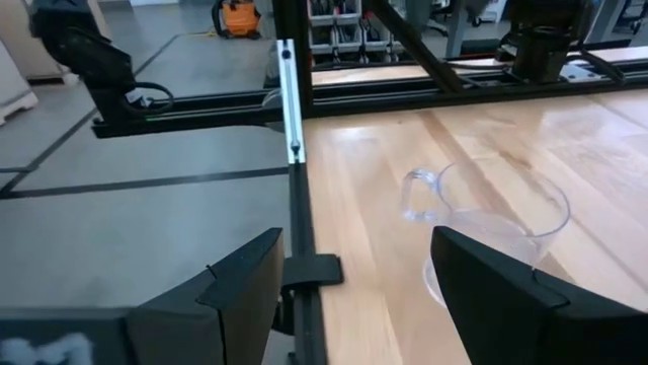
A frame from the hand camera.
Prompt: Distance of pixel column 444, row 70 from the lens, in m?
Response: 0.442 meters

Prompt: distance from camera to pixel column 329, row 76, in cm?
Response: 55.9 centimeters

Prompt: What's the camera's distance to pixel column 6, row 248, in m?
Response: 1.459 meters

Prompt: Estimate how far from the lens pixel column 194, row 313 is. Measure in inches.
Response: 2.1 inches

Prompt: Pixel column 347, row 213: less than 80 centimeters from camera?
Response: Yes

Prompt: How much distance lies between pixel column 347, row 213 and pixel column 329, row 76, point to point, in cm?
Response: 32.8 centimeters

